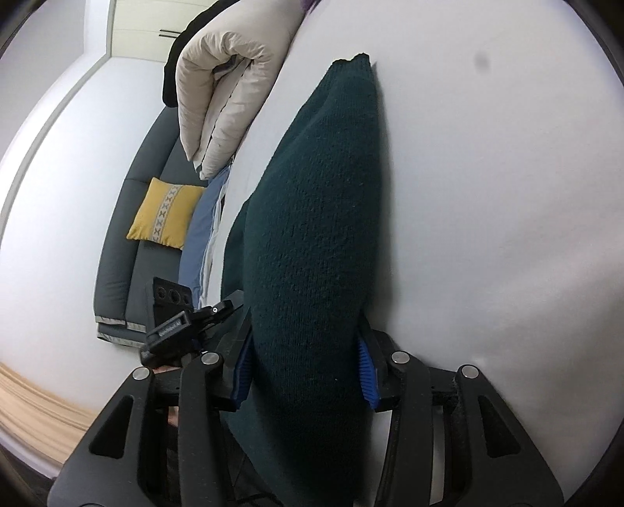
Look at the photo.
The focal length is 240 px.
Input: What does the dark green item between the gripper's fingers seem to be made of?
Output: Soft fabric
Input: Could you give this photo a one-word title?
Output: Laundry
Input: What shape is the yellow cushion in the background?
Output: The yellow cushion is roughly square.
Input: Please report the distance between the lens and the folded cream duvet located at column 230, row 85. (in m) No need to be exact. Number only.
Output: 0.70
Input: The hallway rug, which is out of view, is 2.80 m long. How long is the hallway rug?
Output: The hallway rug is 2.80 m long.
